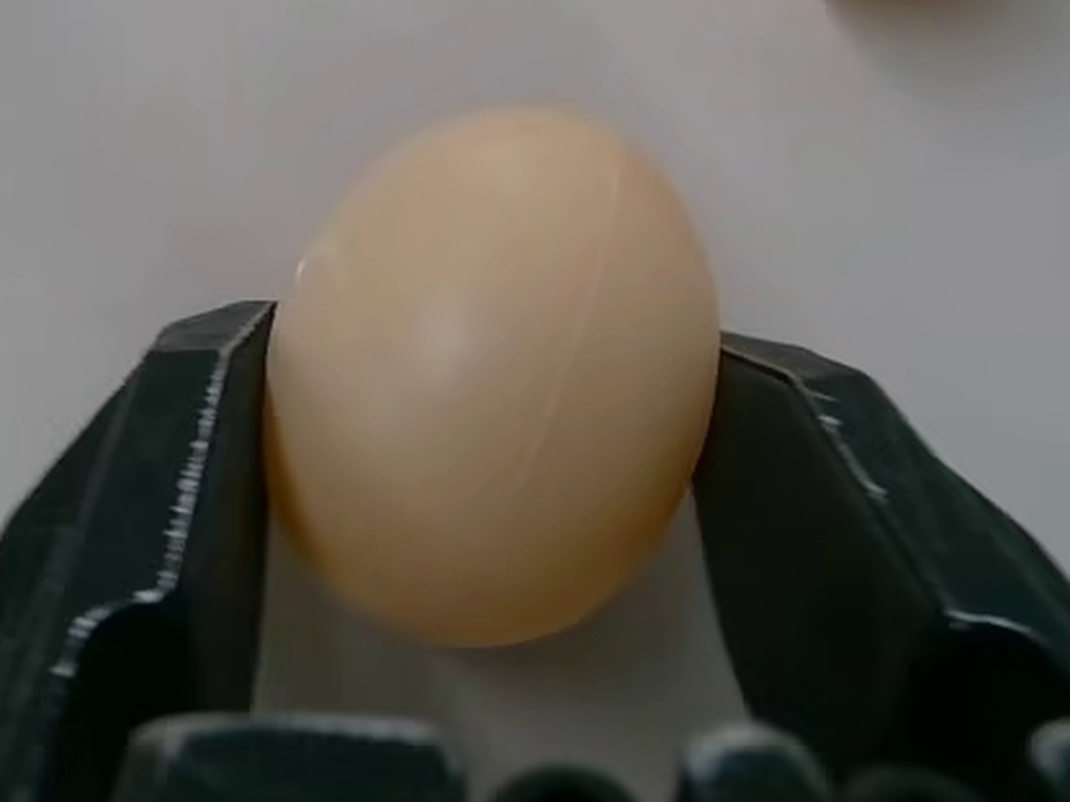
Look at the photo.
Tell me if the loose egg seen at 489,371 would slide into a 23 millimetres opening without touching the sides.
no

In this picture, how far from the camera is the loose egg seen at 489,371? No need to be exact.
8 centimetres

